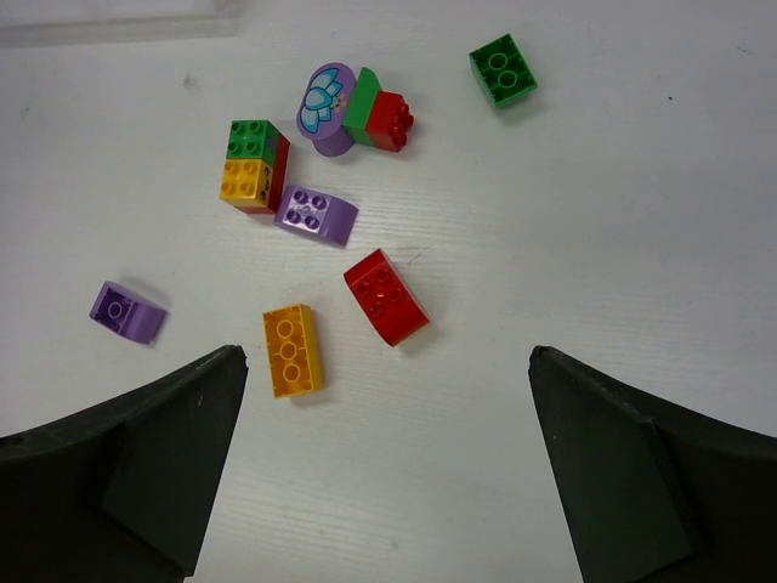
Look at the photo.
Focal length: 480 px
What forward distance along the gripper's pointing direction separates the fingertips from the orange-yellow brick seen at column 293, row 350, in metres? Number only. 0.115
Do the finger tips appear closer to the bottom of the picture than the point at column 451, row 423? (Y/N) N
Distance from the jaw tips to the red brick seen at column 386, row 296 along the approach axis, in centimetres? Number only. 12.0
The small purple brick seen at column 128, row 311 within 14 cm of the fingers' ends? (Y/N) N
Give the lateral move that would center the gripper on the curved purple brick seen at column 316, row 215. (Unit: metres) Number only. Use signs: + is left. 0.052
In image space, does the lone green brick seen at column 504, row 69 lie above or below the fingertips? above
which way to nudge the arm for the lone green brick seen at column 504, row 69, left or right right
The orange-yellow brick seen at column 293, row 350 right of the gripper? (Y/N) N
